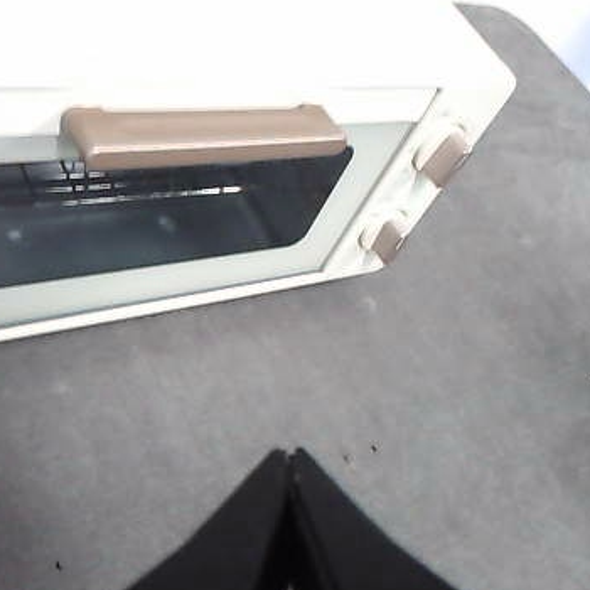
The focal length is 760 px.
How far in the gripper's pointing direction does the beige handle near (x=115, y=140) lie beyond the fingertips? (in mm)
The beige handle near (x=115, y=140) is 212 mm ahead.
In the wrist camera, up or down from the end effector centerline, how far is the beige handle near (x=115, y=140)? (in mm)
30 mm up relative to the gripper axis.
Operator question: is the beige handle near (x=115, y=140) on the right of the gripper?
No.
